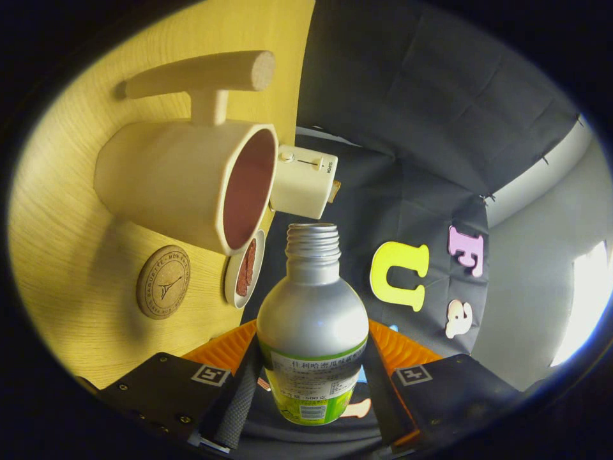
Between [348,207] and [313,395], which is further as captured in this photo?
[348,207]

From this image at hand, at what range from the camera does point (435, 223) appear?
916 millimetres

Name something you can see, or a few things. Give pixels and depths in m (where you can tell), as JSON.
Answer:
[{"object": "small white dish", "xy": [245, 269]}, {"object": "wooden table", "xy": [87, 307]}, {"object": "silver bottle", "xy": [311, 312], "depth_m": 0.089}, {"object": "round cork coaster", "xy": [163, 282], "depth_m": 0.168}, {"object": "cream cup", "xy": [188, 182], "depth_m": 0.073}]

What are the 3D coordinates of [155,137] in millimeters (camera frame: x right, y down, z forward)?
(-82, -58, 79)

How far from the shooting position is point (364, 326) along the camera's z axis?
0.318ft

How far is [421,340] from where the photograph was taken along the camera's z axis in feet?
2.293

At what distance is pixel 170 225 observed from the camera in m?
0.082

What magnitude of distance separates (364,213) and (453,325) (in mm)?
798

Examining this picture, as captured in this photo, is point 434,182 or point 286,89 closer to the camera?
point 286,89

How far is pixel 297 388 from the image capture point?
85 millimetres

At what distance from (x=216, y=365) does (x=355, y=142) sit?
1.147 meters

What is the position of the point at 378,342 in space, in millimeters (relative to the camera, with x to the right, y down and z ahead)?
(39, 71, 95)

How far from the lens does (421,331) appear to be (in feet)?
2.341

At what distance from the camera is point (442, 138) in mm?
824

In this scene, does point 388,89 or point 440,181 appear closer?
point 388,89

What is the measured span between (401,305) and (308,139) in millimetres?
985

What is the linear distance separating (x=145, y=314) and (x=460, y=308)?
3.921ft

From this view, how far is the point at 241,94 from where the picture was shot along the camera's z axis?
218mm
